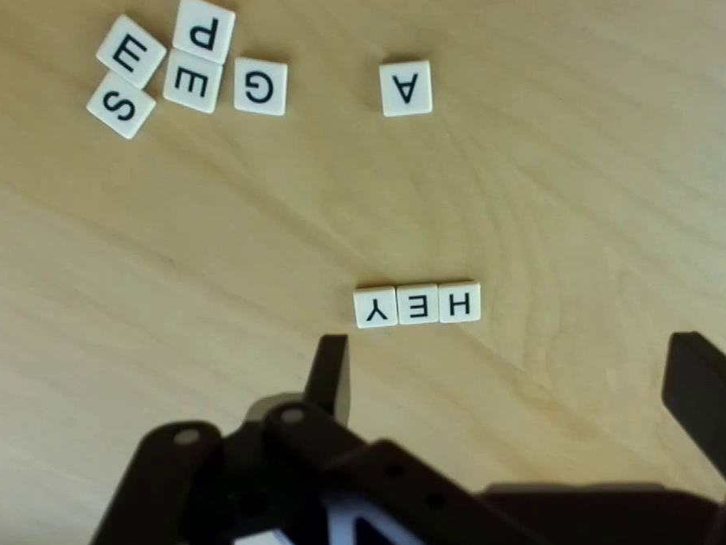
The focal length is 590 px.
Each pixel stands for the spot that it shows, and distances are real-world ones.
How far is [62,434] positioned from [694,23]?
33.8 centimetres

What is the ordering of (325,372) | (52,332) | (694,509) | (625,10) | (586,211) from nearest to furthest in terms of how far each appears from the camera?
1. (694,509)
2. (325,372)
3. (625,10)
4. (586,211)
5. (52,332)

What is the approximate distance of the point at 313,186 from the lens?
0.807ft

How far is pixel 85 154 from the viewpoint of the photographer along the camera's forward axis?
24.3 centimetres

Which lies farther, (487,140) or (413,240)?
(413,240)

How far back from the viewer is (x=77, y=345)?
0.931 feet

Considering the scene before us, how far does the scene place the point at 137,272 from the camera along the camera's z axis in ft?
0.872

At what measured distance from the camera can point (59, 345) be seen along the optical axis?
11.19 inches

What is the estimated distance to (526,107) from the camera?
229 millimetres

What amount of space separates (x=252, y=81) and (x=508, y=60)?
96 millimetres

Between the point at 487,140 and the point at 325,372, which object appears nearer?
the point at 325,372

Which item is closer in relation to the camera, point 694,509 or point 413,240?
point 694,509

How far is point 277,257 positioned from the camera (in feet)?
0.855

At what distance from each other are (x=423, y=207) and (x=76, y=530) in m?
0.268

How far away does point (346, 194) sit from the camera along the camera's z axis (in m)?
0.247

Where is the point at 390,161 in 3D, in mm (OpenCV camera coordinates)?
(11, -45, 240)

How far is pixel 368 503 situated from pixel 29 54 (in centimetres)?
21.9

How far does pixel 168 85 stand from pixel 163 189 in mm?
43

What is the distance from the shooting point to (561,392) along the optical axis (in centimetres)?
28.9

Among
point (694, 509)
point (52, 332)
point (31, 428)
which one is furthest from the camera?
point (31, 428)

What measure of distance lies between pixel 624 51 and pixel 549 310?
0.113 metres

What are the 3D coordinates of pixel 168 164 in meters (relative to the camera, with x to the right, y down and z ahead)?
(-0.077, -0.043, 0.244)

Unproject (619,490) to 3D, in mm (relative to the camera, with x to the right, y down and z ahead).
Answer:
(41, 35, 91)
